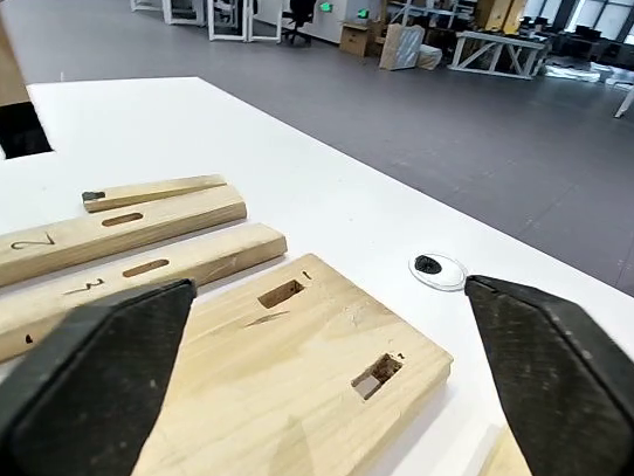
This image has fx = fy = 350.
| which nearer the surface at <431, 282> vs the surface at <216, 110> | surface at <431, 282> |
| depth of the surface at <302, 195> (centimetres) | 43.3 |
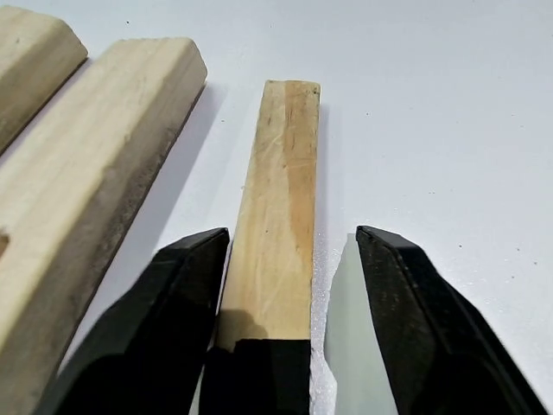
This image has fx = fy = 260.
| which nearer the surface at <154, 230> vs the surface at <308, 316> | surface at <308, 316> |
| depth of the surface at <311, 148> (centimetres) | 10.4 |
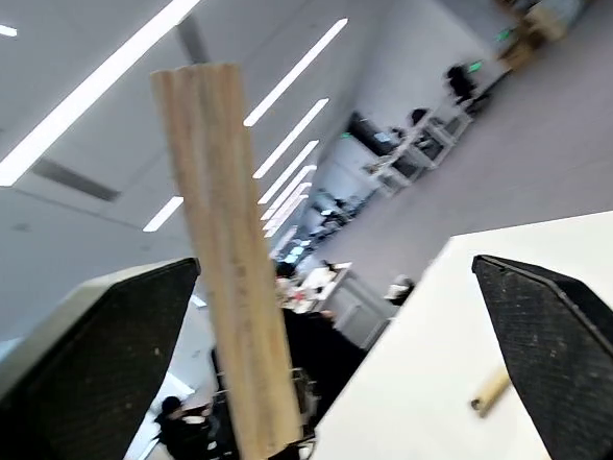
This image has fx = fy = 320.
| which nearer the surface at <536, 342> vs the surface at <175, 291> | surface at <536, 342> |
| depth of the surface at <513, 320> (centimetres) | 7.4 |
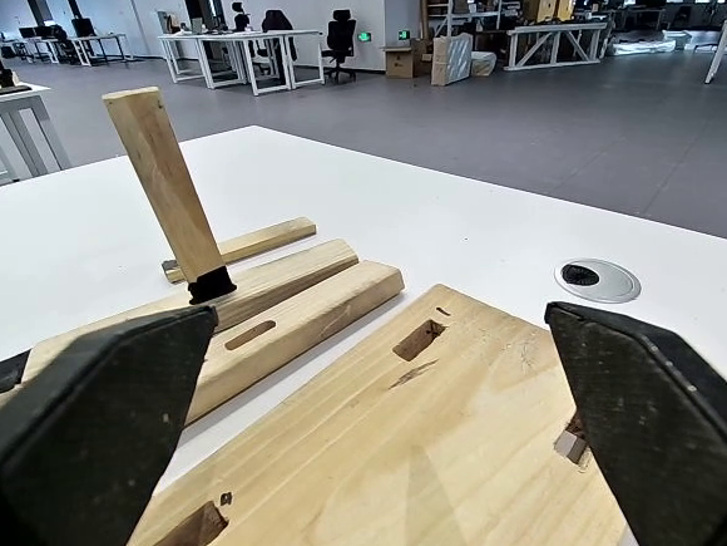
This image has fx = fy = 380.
| which nearer the surface at <278, 426> vs the surface at <159, 119> | surface at <278, 426> |
| depth of the surface at <243, 481> (centimetres) | 15.0 |
